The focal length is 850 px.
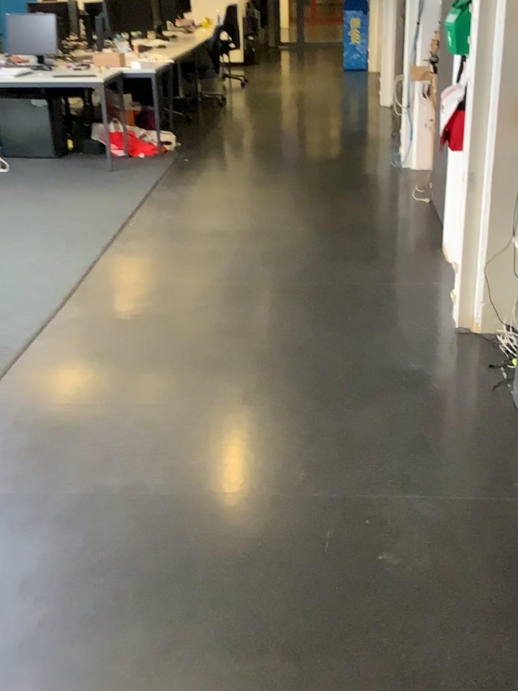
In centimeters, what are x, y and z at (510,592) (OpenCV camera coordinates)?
(66, 64, 225)

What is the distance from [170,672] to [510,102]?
226cm

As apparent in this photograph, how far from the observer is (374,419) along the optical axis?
310 centimetres

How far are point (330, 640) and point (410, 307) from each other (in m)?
2.19

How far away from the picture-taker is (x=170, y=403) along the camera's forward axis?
3.27 metres

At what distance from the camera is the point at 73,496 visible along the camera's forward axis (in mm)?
2725

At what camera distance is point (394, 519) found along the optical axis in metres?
2.55

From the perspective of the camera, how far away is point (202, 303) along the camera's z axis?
4185 mm

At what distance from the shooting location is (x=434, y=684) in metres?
1.99

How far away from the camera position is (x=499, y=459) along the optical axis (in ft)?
9.22

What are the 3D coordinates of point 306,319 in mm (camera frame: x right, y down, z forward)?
(220, -121, 3953)

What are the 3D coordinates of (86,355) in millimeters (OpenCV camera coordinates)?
(-739, 42, 3686)

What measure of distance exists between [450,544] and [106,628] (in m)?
0.97

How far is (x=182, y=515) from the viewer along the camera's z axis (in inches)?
103

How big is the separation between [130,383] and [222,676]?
159 centimetres

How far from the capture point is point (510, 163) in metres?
3.16
